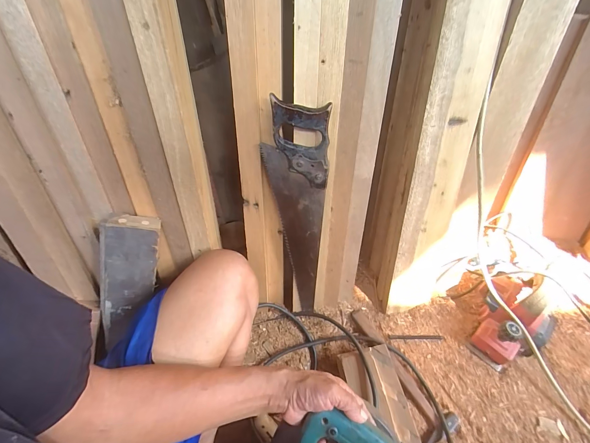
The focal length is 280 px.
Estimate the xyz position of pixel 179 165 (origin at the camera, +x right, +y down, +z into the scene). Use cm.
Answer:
(-17.1, -8.3, 41.4)

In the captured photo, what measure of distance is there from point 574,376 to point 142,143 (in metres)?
0.966

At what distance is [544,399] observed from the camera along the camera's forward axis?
1.906 feet

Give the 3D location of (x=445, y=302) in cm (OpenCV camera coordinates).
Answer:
(38.4, 20.6, 70.9)

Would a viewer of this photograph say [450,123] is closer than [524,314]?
Yes

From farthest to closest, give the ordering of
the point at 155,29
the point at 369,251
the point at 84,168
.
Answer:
the point at 369,251 → the point at 84,168 → the point at 155,29

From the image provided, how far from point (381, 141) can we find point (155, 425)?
69.3 cm

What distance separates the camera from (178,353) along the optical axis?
1.254 feet

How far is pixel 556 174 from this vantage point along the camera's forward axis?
79.5 centimetres

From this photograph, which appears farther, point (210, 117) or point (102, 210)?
point (210, 117)

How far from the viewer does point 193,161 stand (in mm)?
418

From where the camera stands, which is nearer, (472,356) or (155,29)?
(155,29)

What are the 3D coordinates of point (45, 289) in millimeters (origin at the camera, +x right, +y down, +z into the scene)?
(-247, 67, 276)

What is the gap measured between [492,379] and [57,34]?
939 mm

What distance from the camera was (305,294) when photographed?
2.121 ft

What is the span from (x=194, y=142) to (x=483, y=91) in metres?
0.515

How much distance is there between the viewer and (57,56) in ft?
1.080

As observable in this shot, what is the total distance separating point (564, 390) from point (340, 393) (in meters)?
0.578

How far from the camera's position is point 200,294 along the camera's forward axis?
0.418 meters

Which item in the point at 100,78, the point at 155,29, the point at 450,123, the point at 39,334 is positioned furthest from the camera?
the point at 450,123

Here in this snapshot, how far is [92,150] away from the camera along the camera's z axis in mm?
397

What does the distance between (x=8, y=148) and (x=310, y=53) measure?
420 millimetres

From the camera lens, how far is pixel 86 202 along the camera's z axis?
43.5 cm
